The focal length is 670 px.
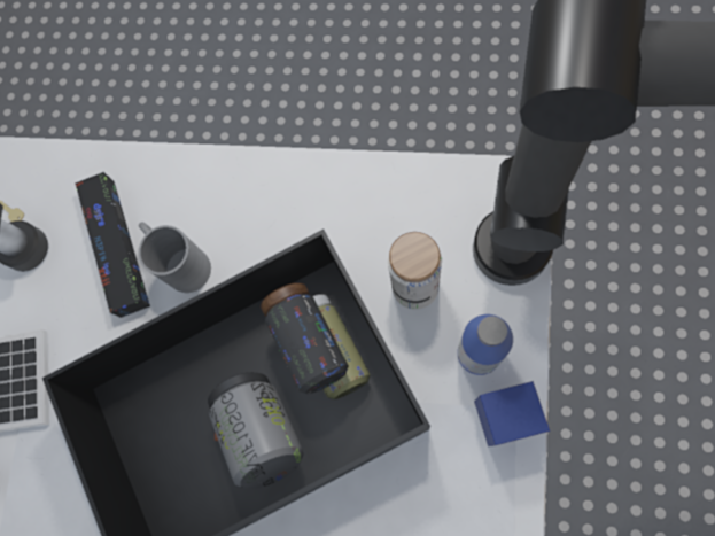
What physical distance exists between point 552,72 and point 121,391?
2.269ft

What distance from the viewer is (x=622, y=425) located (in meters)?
1.604

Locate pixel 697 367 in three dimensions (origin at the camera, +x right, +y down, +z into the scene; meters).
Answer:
(0.811, 0.240, 1.625)

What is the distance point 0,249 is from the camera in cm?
89.3

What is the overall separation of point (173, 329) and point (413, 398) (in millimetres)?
320

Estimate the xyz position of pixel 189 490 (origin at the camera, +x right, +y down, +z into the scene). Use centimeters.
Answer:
(-21.5, 28.6, 84.2)

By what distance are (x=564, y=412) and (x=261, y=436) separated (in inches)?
42.46

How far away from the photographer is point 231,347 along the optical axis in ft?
2.914

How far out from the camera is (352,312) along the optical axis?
34.88 inches

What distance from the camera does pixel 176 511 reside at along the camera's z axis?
83.6 cm

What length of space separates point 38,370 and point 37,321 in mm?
75

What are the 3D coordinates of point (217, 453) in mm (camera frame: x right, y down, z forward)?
(-181, 240, 851)

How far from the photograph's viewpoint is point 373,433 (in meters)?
0.841

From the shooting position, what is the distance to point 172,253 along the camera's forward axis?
92.5 centimetres

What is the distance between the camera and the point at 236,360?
0.882 meters

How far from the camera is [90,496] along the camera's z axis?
0.736m
